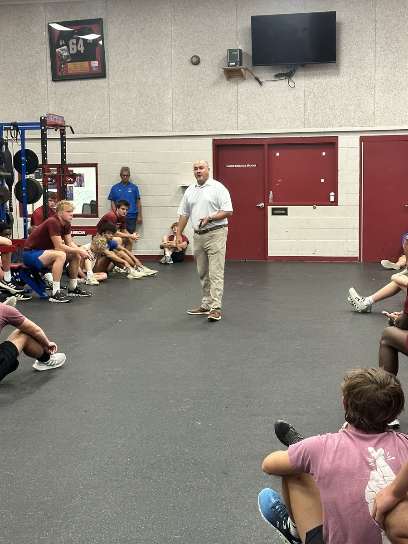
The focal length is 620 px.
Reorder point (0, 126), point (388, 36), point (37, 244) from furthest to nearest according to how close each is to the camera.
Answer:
point (388, 36) → point (0, 126) → point (37, 244)

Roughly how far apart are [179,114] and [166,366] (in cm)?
816

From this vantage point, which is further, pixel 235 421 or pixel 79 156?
pixel 79 156

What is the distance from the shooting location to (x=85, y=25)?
12.1 m

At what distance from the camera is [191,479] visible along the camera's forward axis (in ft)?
9.07

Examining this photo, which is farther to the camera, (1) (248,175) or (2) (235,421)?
(1) (248,175)

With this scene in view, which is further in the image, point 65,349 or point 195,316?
point 195,316

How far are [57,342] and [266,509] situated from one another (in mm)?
3633

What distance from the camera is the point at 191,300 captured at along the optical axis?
7484 mm

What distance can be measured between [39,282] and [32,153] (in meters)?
2.56

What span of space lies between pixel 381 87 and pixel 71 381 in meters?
8.92

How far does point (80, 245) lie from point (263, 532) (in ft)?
34.1

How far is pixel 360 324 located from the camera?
596 centimetres

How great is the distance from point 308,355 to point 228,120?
7718 mm

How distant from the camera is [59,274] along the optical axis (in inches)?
300

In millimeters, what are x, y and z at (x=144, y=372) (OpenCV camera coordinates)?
(-427, 720, 4480)

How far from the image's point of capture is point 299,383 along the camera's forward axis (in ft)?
13.5

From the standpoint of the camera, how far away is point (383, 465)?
1.75 metres

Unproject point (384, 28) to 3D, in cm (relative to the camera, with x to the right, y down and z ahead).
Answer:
(317, -427, 1098)

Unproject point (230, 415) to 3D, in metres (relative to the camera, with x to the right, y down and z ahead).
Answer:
(0.15, 0.82, 3.56)

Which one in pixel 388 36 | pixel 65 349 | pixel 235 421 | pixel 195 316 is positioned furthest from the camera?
pixel 388 36

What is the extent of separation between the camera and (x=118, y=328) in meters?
5.96

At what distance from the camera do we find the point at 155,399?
3.88 meters
